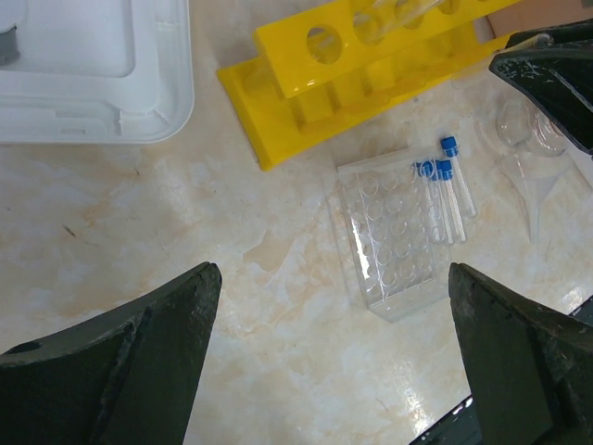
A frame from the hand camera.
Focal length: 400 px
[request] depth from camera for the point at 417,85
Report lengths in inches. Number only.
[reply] 13.0
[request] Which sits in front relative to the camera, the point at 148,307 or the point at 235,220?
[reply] point at 148,307
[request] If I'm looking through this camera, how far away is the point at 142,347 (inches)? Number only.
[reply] 3.7
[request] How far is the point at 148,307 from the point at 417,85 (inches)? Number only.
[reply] 11.8
